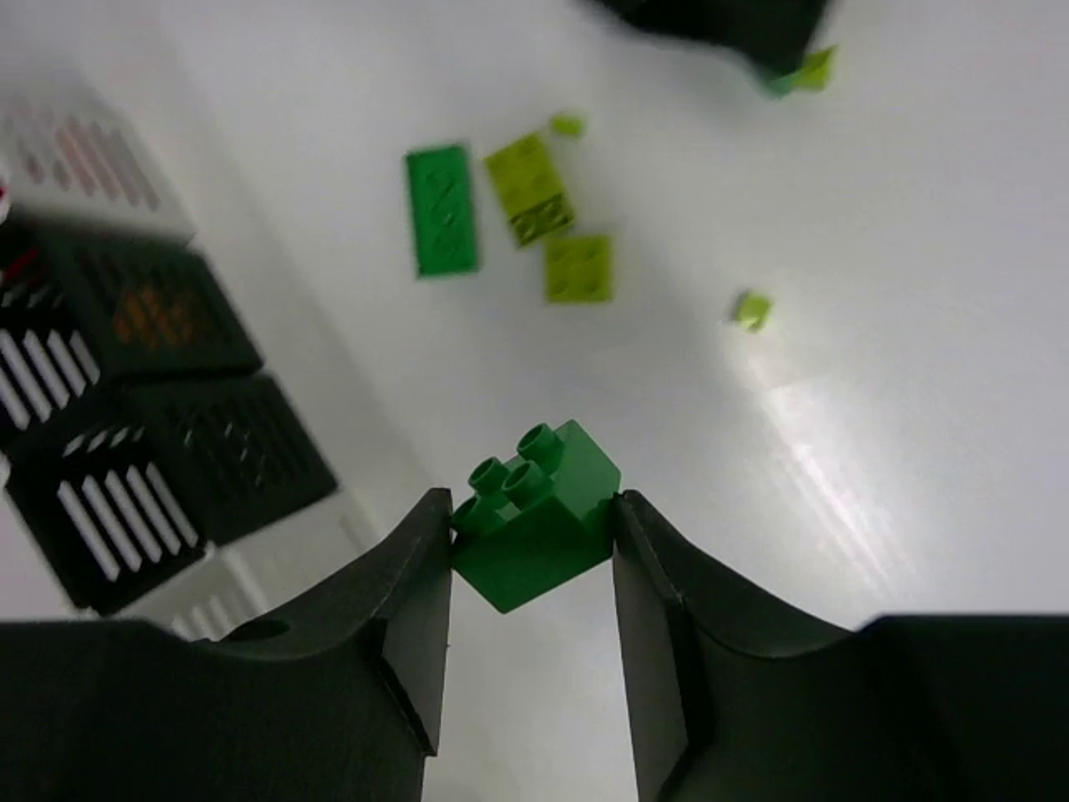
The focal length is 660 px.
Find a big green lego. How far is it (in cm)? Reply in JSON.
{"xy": [531, 530], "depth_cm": 13.2}
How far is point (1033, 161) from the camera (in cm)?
28.1
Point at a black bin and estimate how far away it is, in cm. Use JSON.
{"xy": [91, 472], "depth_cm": 32.3}
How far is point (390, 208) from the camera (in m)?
0.345
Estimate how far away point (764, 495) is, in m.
0.321
